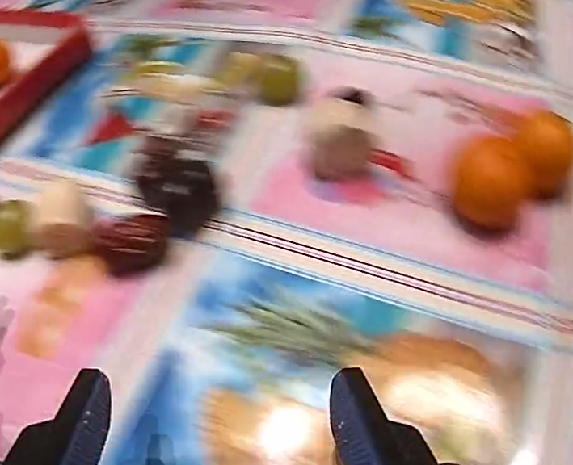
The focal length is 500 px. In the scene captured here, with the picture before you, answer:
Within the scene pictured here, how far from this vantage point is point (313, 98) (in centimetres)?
25.0

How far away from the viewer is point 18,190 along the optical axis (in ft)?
0.751

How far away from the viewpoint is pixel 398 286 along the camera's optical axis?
0.595 feet

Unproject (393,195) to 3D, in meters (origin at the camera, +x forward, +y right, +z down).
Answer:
(0.207, 0.046, -0.016)

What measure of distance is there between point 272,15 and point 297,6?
21mm

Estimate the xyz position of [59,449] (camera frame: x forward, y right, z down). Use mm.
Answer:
(80, -42, 41)

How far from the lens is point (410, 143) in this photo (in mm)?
226

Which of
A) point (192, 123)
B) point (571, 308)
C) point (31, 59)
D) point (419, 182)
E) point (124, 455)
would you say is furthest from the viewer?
point (31, 59)

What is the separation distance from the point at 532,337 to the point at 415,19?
21.9cm

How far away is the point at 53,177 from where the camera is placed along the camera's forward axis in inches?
9.13

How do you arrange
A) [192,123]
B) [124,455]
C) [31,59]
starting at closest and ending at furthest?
[124,455], [192,123], [31,59]

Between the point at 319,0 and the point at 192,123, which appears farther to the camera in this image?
the point at 319,0

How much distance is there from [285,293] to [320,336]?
0.022 m

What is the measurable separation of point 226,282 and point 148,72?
15.9 centimetres

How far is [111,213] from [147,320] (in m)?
0.060

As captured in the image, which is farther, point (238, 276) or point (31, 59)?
point (31, 59)

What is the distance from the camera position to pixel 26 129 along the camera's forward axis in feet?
0.854

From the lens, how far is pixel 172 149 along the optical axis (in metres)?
0.235

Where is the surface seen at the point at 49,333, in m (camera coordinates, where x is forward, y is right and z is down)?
(0.178, -0.093, 0.040)

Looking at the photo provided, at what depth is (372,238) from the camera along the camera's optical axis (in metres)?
0.195

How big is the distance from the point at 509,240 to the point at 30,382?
198 millimetres

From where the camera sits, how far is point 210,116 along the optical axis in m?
0.248

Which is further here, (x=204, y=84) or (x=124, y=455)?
(x=204, y=84)
